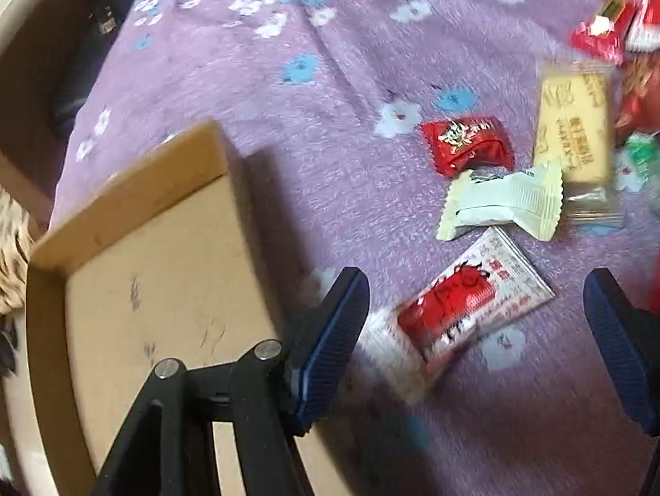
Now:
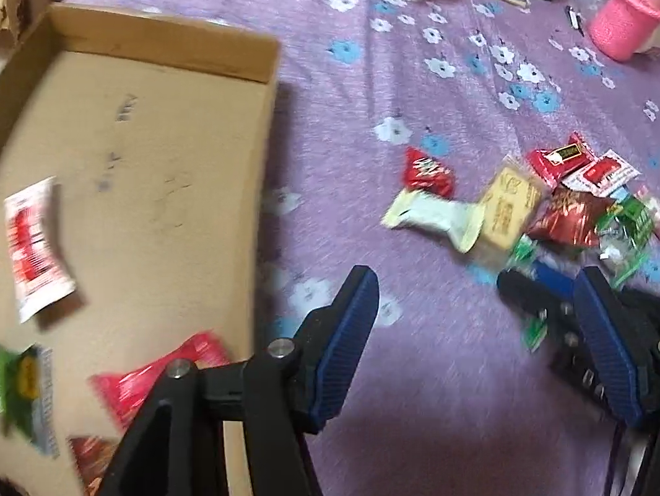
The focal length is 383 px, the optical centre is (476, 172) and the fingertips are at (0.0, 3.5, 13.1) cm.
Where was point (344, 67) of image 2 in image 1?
[308, 87]
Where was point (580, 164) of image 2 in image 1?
[632, 15]
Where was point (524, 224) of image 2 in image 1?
[605, 130]
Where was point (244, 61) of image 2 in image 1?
[197, 166]
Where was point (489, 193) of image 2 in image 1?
[541, 125]
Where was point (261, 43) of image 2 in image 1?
[198, 137]
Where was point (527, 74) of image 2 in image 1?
out of view
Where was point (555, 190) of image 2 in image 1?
[623, 63]
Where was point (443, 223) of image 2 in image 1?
[504, 212]
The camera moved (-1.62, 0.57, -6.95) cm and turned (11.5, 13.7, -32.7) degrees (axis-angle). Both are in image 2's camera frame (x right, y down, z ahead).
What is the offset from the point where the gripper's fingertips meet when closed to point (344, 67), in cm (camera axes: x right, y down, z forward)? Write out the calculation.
In image 1: (308, 87)
Lens distortion: large, but it mostly cancels out here
Without the rotation = (308, 87) rotated by (-11.5, -13.7, 32.7) degrees = (262, 47)
Parallax in x = 262 - 344 = -82 px
Pixels from centre = 262 - 476 = -214 px
Depth = (focal length * move right - pixels from centre * move ahead) / parallax = (383 * (-1.62) - (-214) * (-6.95)) / (-82) = (-620.46 - 1487.3) / (-82) = -2107.76 / (-82) = 25.7 cm
Right of the camera: about -9.5 cm
Down from the camera: about -7.6 cm
From the fingertips = (right, down, depth) - fingertips = (-9.5, -7.6, 25.7) - (0.0, 3.5, 13.1) = (-9.5, -11.1, 12.6) cm
Between the fingers? no
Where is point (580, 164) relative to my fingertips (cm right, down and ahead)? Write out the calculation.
In image 1: (632, 15)
Lens distortion: too large to triangulate
Estimated depth: about 31.2 cm
Right of the camera: about 8.7 cm
Down from the camera: about -0.6 cm
From the fingertips = (right, down, depth) - fingertips = (8.7, -0.6, 31.2) - (0.0, 3.5, 13.1) = (8.7, -4.1, 18.1) cm
Between the fingers? no
